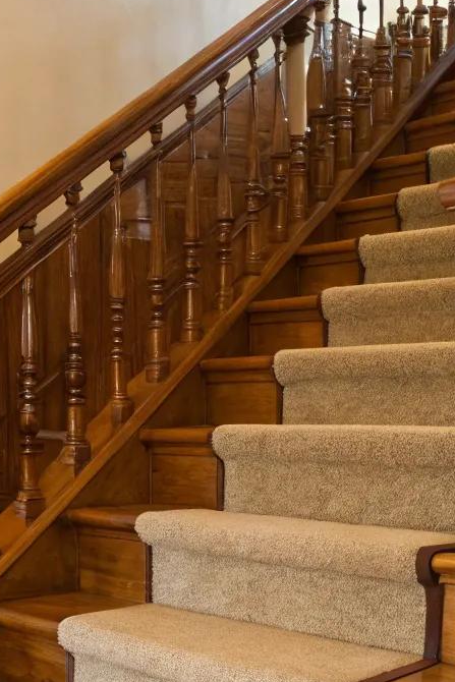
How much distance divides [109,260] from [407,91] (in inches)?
49.9

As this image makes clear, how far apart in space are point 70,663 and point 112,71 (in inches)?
102

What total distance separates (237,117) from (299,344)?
5.19 feet

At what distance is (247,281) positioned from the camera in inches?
112

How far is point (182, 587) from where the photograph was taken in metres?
1.92

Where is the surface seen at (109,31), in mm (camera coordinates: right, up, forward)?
(-460, 1168, 3769)

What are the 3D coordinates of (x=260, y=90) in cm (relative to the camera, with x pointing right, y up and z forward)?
(13, 103, 416)

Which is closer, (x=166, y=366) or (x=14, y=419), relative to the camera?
(x=166, y=366)

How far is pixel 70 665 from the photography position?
5.78ft

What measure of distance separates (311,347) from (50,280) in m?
1.13

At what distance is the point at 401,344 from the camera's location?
2283 millimetres

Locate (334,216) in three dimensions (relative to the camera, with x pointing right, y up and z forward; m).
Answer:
(0.34, 0.39, 3.17)

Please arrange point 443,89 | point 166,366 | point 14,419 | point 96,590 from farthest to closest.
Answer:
point 443,89, point 14,419, point 166,366, point 96,590

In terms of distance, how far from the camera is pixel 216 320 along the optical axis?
2.68 m

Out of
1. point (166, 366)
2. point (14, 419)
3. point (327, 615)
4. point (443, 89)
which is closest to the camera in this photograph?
point (327, 615)

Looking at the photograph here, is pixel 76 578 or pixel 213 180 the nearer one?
pixel 76 578

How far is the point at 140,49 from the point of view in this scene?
12.8 ft

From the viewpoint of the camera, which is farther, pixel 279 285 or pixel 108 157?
pixel 279 285

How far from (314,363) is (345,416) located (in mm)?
152

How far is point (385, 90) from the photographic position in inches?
141

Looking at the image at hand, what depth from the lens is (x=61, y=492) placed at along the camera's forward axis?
218cm

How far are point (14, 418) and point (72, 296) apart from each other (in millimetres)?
981

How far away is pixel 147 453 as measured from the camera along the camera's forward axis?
2.39m
